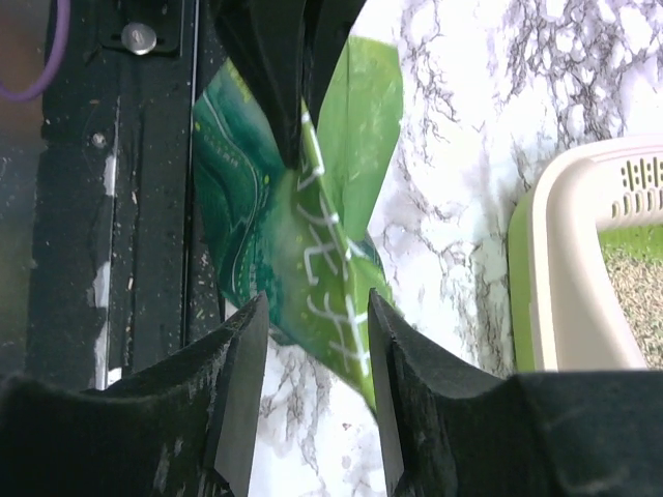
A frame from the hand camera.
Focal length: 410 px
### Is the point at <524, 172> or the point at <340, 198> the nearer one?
point at <340, 198>

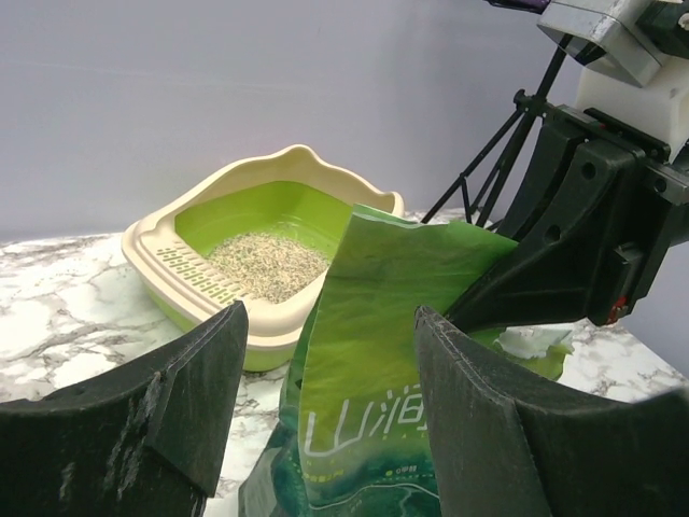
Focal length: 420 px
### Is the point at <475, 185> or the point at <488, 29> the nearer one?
point at <488, 29>

